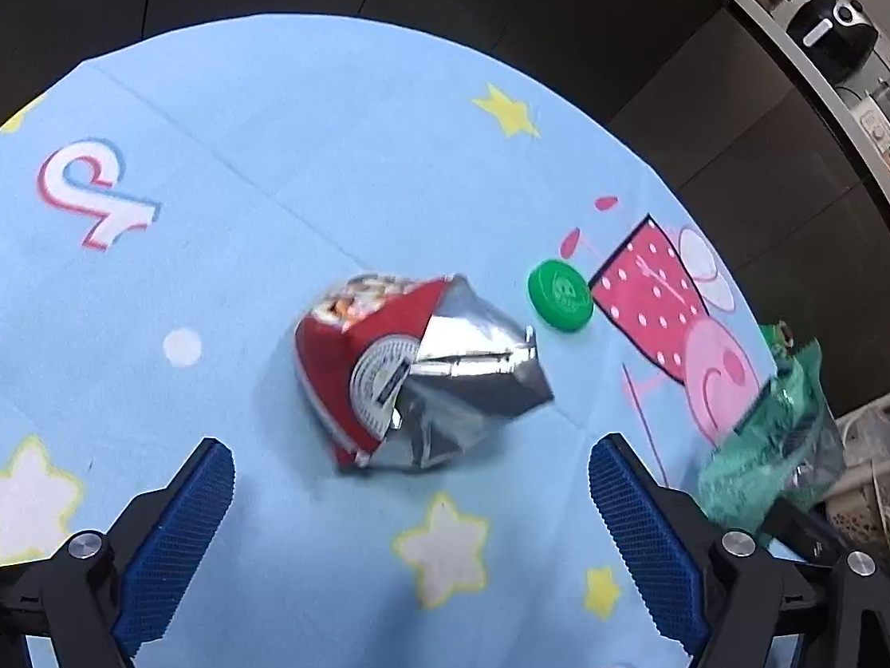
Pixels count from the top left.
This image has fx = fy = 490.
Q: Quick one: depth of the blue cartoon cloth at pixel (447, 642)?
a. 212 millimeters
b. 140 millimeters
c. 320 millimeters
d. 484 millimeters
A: b
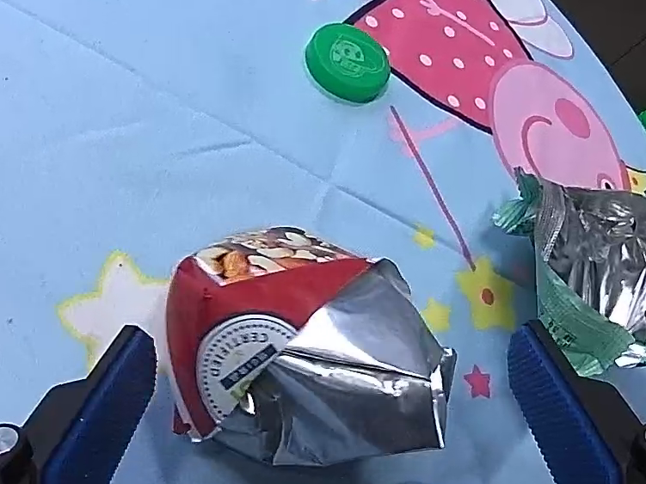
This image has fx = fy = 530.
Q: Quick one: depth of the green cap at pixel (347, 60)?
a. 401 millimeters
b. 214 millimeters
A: b
